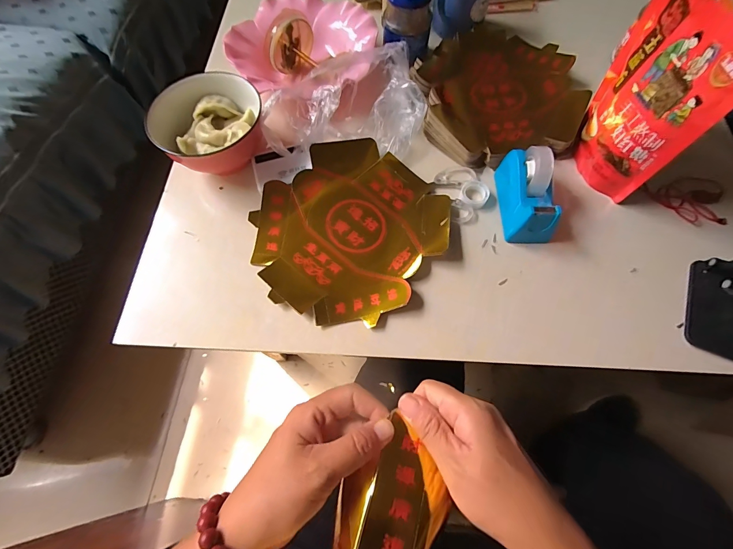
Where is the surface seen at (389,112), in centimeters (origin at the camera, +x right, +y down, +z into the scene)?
(3.2, -22.5, 47.4)

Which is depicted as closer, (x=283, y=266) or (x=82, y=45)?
(x=283, y=266)

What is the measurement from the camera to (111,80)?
0.835 metres

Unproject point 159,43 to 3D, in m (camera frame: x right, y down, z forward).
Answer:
(-0.578, -0.646, 0.955)

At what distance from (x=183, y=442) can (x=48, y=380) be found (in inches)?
13.26

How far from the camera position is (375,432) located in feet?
0.822

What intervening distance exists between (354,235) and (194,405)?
27.86 inches

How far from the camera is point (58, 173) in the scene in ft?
2.461

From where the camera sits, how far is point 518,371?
87.8cm

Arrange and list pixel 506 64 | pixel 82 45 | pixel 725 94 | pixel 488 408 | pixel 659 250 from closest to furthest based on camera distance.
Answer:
pixel 488 408
pixel 725 94
pixel 659 250
pixel 506 64
pixel 82 45

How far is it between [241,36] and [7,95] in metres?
0.559

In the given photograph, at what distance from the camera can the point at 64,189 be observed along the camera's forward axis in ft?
2.525

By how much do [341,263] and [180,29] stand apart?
1.077m

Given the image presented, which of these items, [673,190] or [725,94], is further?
[673,190]

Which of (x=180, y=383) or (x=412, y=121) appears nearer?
(x=412, y=121)

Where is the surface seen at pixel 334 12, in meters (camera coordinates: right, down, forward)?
(-0.051, -0.414, 0.539)

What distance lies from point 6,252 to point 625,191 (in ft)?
3.458

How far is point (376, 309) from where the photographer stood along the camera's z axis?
0.391 metres

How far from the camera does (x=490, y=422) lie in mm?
235

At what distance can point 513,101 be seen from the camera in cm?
49.9

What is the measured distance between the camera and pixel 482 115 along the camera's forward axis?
0.495 metres

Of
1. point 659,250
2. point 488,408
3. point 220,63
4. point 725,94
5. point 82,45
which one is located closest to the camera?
point 488,408

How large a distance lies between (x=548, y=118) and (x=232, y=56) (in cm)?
46.1
